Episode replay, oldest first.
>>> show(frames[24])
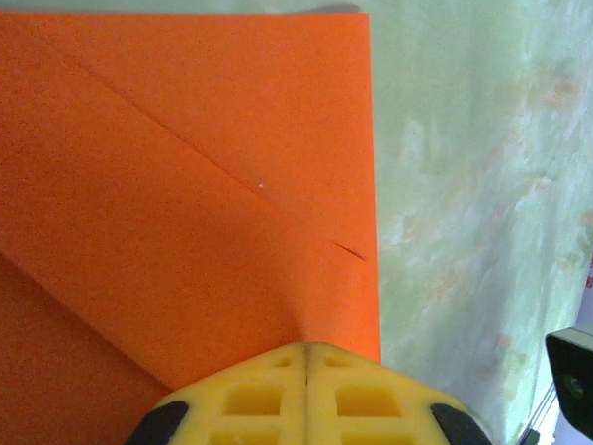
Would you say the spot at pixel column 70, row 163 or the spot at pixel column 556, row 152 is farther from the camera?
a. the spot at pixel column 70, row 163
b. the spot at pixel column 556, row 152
b. the spot at pixel column 556, row 152

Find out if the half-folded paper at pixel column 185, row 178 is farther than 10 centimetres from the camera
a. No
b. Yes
a. No

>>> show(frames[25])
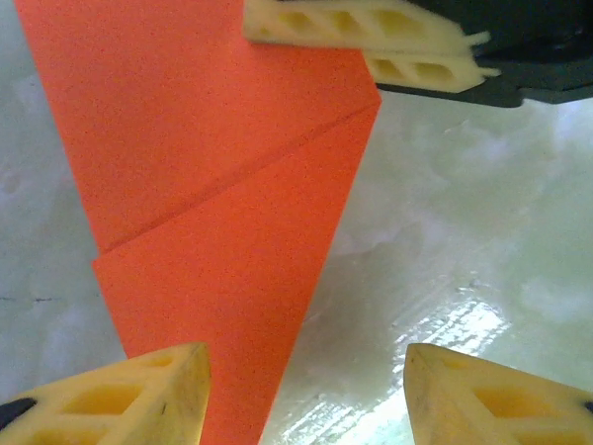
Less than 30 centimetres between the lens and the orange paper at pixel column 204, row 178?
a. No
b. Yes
b. Yes

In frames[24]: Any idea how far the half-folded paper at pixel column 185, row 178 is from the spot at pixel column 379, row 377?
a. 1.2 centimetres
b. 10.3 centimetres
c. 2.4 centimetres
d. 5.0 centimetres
d. 5.0 centimetres

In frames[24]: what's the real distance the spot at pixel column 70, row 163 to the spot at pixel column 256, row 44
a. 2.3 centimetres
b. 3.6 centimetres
b. 3.6 centimetres

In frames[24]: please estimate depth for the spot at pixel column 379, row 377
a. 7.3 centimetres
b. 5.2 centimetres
a. 7.3 centimetres

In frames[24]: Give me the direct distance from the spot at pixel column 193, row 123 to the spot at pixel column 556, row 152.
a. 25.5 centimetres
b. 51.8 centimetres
a. 25.5 centimetres

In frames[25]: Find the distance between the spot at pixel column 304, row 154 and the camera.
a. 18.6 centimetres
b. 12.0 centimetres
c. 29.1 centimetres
b. 12.0 centimetres

